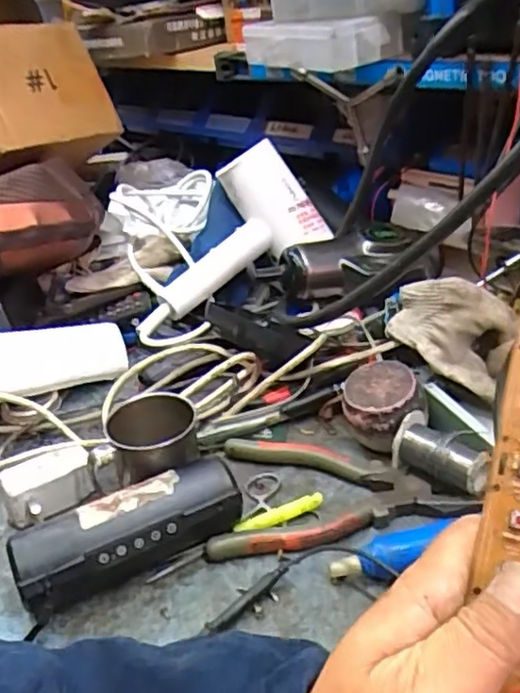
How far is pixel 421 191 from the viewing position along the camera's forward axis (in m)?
0.717

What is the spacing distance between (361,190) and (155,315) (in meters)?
0.257

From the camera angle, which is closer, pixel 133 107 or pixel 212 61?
pixel 212 61

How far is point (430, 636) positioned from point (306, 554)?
8.40 inches

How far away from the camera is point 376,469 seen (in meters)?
0.501

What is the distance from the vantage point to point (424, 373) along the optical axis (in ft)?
1.918

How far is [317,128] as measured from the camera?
82.6 cm

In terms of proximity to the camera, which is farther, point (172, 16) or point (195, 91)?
point (195, 91)

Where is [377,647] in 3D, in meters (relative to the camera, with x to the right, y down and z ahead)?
(0.041, 0.105, 0.235)

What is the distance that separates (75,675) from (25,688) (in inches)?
0.92

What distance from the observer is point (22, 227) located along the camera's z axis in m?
0.623

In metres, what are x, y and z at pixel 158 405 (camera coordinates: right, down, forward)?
(-0.081, 0.047, 0.523)

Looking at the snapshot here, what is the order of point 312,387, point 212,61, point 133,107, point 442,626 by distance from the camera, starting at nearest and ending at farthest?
point 442,626 → point 312,387 → point 212,61 → point 133,107

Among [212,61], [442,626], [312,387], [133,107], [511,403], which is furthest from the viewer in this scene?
[133,107]

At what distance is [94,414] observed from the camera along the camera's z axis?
1.946ft

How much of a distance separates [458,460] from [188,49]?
0.612m

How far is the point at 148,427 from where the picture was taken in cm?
52.6

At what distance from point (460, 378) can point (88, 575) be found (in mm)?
321

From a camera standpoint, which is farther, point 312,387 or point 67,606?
point 312,387

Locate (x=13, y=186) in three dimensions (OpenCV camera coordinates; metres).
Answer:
(-0.240, -0.156, 0.627)

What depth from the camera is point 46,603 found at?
398 mm

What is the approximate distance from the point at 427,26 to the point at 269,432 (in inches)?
14.41

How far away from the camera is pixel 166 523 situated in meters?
0.427
